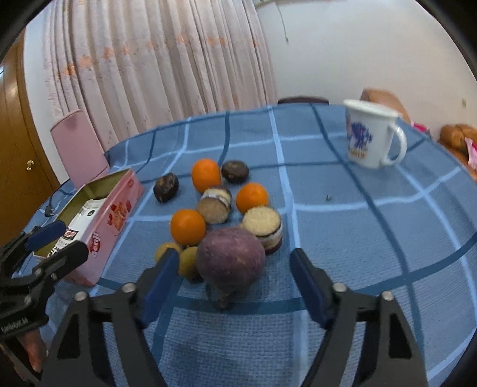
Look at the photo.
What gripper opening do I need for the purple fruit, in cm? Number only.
4.5
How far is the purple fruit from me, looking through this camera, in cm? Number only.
10.8
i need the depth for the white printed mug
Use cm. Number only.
18.5
